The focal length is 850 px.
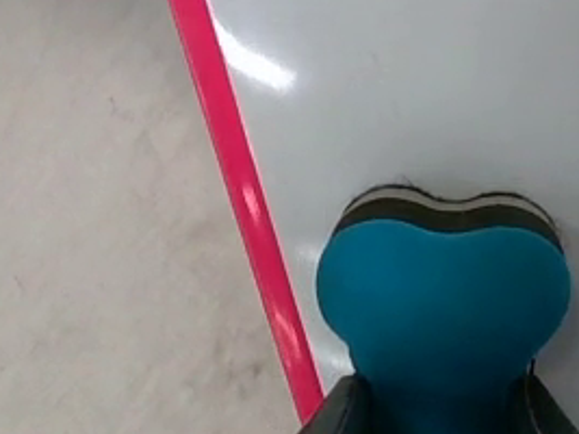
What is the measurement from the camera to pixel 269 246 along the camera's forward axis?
152 millimetres

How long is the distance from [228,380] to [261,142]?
5.73 inches

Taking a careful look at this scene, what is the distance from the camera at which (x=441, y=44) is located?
135mm

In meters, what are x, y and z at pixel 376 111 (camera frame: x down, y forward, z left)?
(-0.017, 0.140, -0.014)

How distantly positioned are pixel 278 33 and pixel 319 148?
0.019 metres

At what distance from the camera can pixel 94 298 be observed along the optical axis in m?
0.301

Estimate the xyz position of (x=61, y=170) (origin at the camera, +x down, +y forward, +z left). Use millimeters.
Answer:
(-16, 323, 79)

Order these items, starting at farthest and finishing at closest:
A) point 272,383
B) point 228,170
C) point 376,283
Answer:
1. point 272,383
2. point 228,170
3. point 376,283

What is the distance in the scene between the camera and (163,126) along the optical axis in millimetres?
315

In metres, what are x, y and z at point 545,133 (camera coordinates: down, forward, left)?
(-0.014, 0.133, -0.041)

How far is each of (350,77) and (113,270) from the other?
0.181m

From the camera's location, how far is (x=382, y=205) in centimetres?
13.4

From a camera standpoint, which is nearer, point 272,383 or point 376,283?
point 376,283

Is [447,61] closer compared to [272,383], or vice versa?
[447,61]

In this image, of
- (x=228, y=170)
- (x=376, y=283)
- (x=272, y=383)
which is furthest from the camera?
(x=272, y=383)

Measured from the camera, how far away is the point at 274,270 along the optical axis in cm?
15.3

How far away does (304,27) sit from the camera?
139 mm

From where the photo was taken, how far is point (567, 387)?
0.147 metres

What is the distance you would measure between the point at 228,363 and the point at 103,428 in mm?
47

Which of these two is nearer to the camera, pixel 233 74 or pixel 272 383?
pixel 233 74

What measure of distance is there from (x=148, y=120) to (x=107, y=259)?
0.052m

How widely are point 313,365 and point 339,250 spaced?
0.034 metres

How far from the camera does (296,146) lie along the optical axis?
0.475 ft
